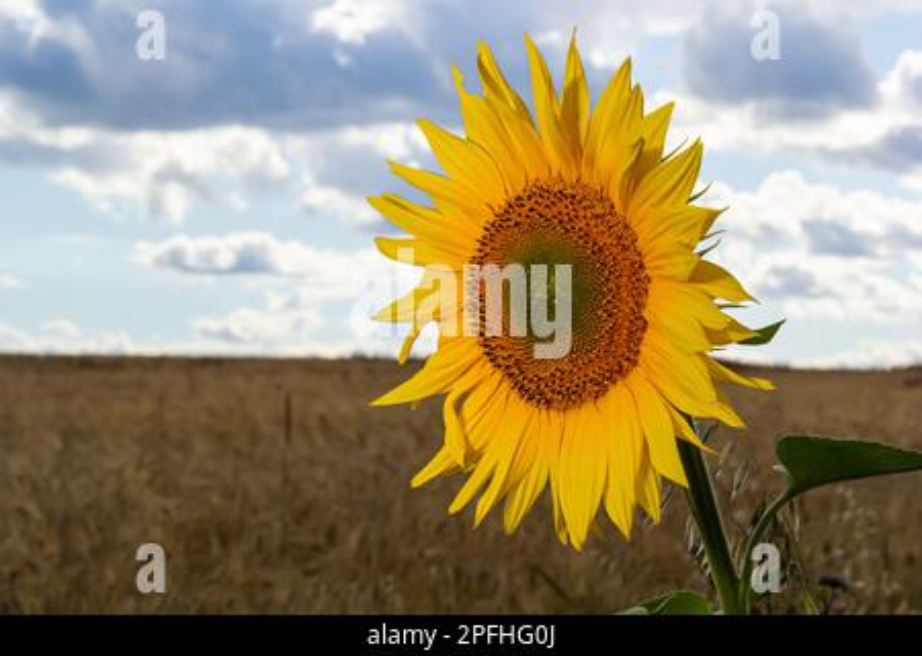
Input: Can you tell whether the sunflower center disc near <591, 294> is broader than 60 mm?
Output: yes
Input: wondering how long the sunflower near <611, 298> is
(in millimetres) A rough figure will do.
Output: 205 mm
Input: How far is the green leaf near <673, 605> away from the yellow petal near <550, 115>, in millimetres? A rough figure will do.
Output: 201 mm
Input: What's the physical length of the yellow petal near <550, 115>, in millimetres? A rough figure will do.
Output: 59 mm
